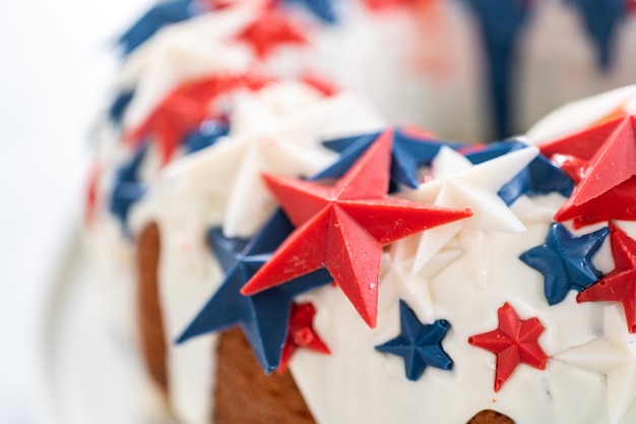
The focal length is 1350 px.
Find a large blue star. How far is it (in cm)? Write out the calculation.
Position in the image: (258, 306)
Edge pixels: (262, 367), (278, 210)
Size in the image = sqrt((278 - 262)^2 + (367 - 210)^2) = 158 px
Actual size ≈ 2.7 cm
Distance from the camera = focal length * actual size / size in the image = 1350 * 2.7 / 158 = 23.1 cm
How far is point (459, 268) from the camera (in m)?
0.22
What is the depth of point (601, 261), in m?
0.21
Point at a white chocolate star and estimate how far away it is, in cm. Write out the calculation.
Position in the image: (468, 194)
Edge pixels: (414, 263), (533, 146)
Size in the image = sqrt((533 - 414)^2 + (263 - 146)^2) = 167 px
Actual size ≈ 2.8 cm
Distance from the camera = focal length * actual size / size in the image = 1350 * 2.8 / 167 = 22.6 cm
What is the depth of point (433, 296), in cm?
22.2
